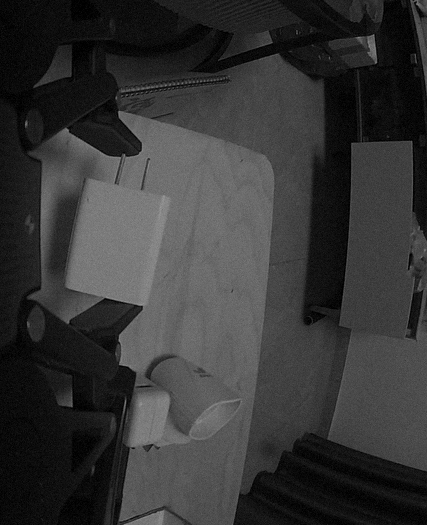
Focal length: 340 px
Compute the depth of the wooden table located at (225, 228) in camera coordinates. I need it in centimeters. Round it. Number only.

27

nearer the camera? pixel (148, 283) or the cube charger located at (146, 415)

pixel (148, 283)

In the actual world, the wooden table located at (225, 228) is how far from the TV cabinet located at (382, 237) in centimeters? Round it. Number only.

81

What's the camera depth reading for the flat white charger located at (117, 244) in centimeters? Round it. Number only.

14

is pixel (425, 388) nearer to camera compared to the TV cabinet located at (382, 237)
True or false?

False.

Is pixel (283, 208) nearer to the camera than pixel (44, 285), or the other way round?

pixel (44, 285)

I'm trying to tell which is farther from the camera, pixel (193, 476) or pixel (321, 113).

pixel (321, 113)

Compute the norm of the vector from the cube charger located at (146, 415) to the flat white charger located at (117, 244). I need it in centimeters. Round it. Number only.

11

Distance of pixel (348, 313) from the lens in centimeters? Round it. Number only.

101

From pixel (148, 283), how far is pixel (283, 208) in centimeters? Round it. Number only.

95

